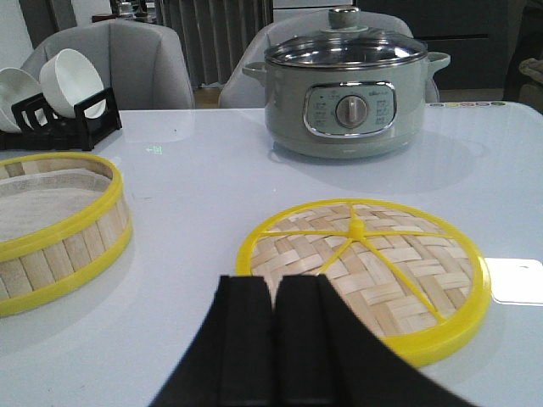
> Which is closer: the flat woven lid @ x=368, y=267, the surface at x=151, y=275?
Looks like the flat woven lid @ x=368, y=267.
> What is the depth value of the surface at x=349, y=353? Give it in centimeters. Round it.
8 cm or so.
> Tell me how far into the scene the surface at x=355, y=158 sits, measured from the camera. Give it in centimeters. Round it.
Its depth is about 61 cm.
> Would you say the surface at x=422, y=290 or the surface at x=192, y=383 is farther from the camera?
The surface at x=422, y=290 lies farther out.
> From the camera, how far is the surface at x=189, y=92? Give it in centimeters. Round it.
About 92 cm.
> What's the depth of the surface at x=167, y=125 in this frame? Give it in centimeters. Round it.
Its depth is about 81 cm.
